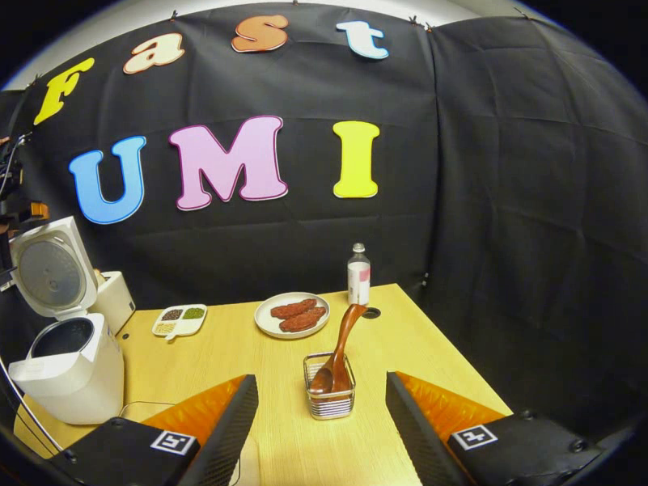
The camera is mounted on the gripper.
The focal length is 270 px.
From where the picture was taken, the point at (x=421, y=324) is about 580 millimetres away.
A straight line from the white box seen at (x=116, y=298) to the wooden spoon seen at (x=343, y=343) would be 693 millimetres long.
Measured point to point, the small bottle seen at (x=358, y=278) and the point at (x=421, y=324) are 209 millimetres apart.
